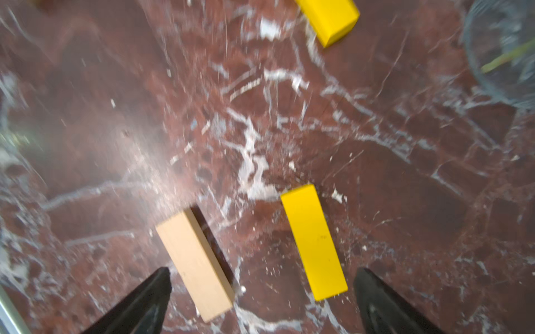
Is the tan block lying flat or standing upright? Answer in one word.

Flat

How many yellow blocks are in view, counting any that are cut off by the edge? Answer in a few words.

Two yellow blocks

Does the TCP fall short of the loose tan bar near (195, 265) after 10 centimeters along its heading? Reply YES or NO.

NO

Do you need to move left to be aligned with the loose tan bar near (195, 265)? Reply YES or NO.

YES

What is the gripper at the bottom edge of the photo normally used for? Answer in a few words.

Grasping and moving objects

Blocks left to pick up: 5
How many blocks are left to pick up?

There are 5 blocks left to pick up.

